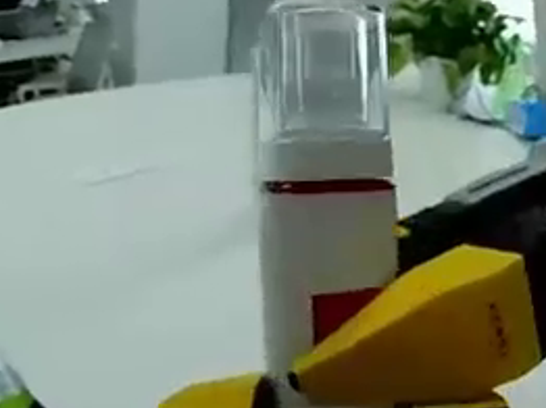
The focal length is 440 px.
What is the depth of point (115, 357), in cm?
26.8
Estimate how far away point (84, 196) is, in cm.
48.9
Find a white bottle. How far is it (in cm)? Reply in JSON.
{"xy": [321, 119], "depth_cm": 8.6}
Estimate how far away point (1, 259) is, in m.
0.342
